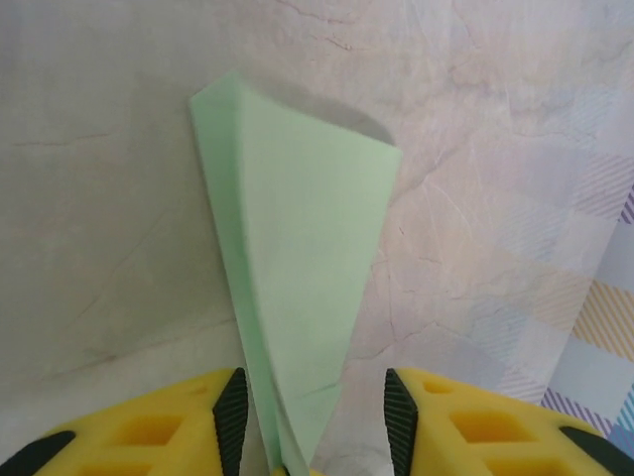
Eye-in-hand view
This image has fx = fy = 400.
The camera depth at the surface at <299, 415> is 6.3 inches.
The camera depth at the surface at <632, 318> is 20.7 inches.
The camera depth at the surface at <29, 264> is 3.1 inches.
The camera depth at the surface at <564, 21> is 8.3 inches.
The camera depth at the surface at <595, 24> is 9.4 inches.
The camera depth at the surface at <378, 111> is 5.3 inches.
The surface at <523, 140> sits 8.8 inches from the camera.
A straight line from the surface at <378, 111> to the surface at <632, 318> would be 22.7 inches long.
